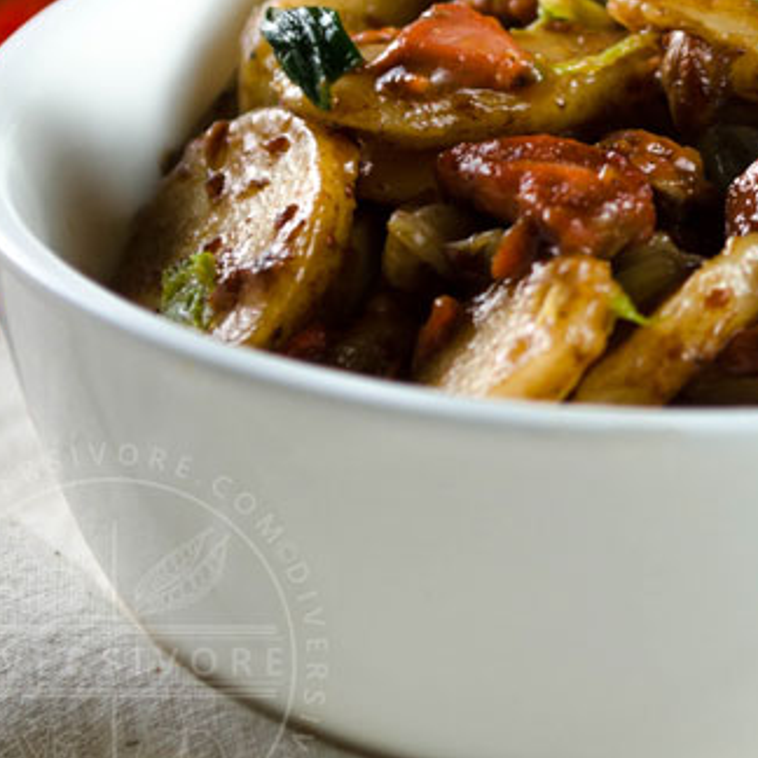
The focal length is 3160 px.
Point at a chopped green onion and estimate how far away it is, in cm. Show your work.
Location: (312, 50)
Edge pixels: (274, 8), (333, 101)
Size in the image = √((333 - 274)² + (101 - 8)²) = 110 px
Real size ≈ 1.1 cm
Distance from the camera = focal length × real size / size in the image = 3160 × 1.1 / 110 = 31.6 cm
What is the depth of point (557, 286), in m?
0.28
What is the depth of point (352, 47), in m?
0.32
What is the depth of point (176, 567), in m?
0.29
